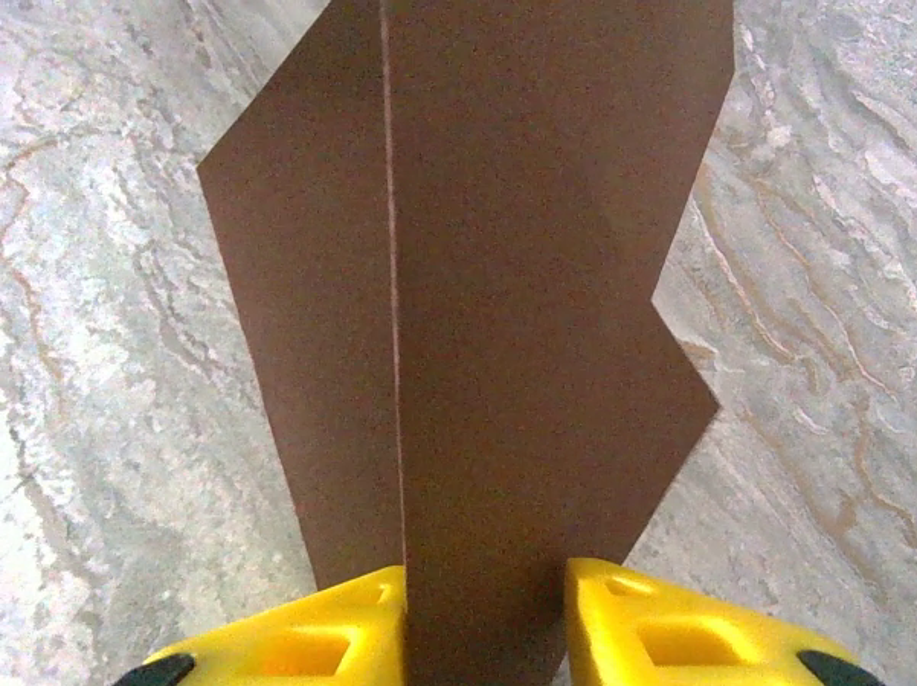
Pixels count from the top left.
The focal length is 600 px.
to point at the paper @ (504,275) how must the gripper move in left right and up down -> 0.1cm right and 5.1cm up
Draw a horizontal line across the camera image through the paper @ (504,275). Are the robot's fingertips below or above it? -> below
